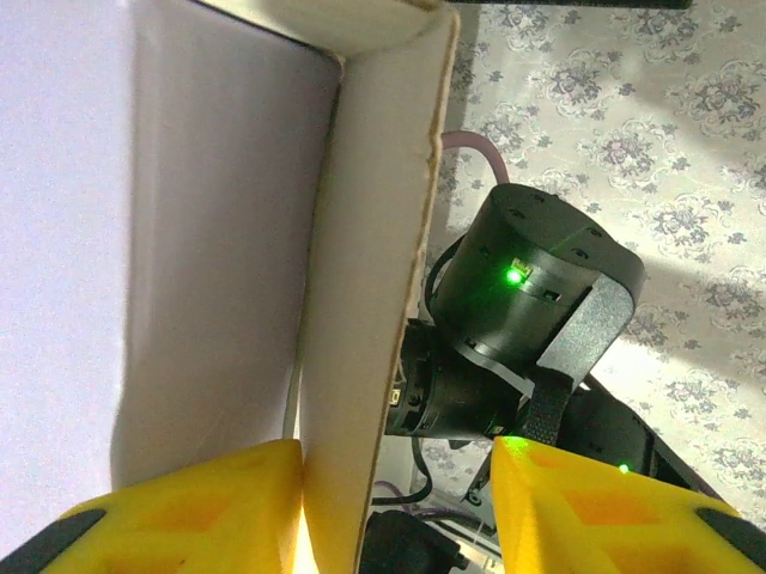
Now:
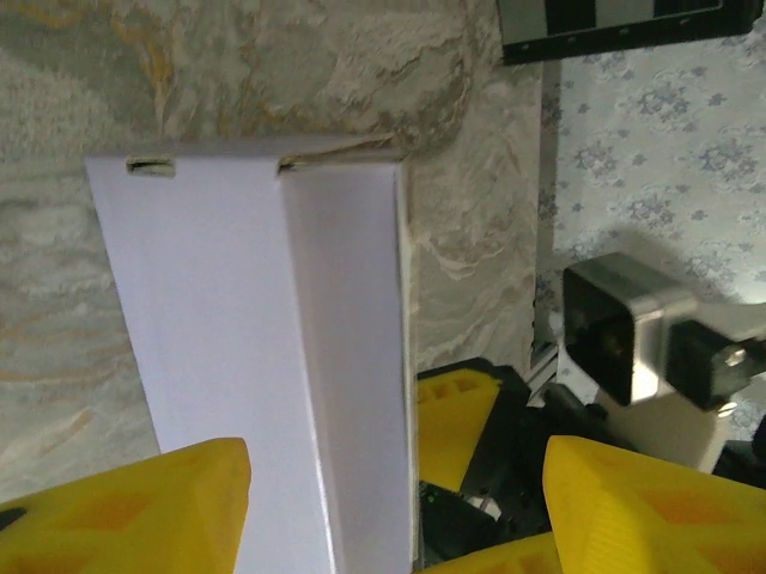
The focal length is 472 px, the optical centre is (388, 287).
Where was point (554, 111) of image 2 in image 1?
[465, 74]
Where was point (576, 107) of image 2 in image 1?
[488, 73]
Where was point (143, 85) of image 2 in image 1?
out of view
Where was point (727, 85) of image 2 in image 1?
[638, 76]
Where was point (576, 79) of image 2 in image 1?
[492, 41]
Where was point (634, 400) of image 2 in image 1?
hidden
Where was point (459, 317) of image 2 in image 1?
hidden
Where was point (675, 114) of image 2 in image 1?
[586, 98]
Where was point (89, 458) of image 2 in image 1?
out of view
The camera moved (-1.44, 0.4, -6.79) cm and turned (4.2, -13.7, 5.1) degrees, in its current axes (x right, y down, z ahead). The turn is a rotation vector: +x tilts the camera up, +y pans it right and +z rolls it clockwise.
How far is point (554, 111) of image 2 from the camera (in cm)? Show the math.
In image 1: (465, 74)
Lens distortion: small
Without the rotation = (465, 74) rotated by (-4.2, 13.7, -5.1) degrees = (564, 91)
Disparity in y = 91 - 111 = -20 px
Pixels from centre = 91 - 287 = -196 px
Depth = (focal length × move down - pixels from centre × move ahead) / disparity = (472 × 0.4 - (-196) × (-6.79)) / (-20) = (188.8 - 1330.84) / (-20) = -1142.04 / (-20) = 57.1 cm
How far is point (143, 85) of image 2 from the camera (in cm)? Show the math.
In image 1: out of view, so can't triangulate
Depth ≈ 20.6 cm
